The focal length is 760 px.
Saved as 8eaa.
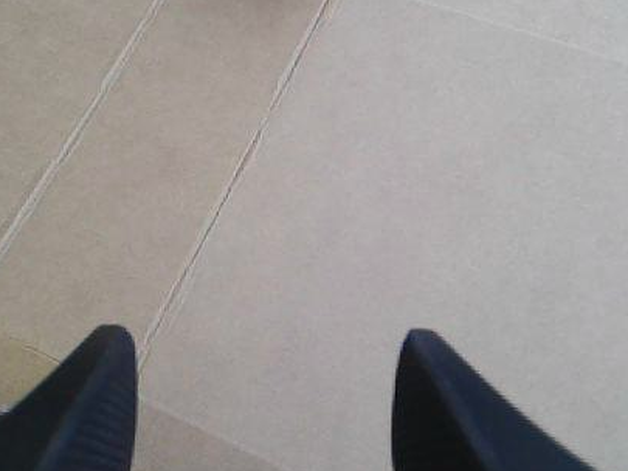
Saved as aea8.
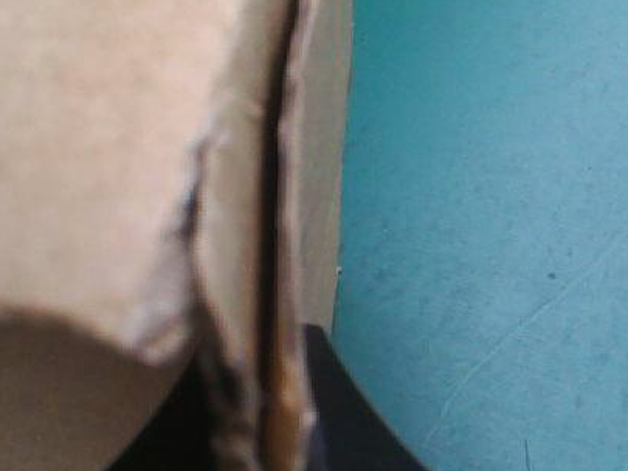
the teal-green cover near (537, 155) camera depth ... 0.26 meters.
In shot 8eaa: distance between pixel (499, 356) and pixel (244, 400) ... 0.12 meters.
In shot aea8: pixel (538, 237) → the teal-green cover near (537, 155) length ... 0.03 meters.
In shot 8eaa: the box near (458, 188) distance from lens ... 0.41 meters.
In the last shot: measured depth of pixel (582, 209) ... 0.26 meters.
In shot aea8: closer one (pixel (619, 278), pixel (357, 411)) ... Pixel (357, 411).
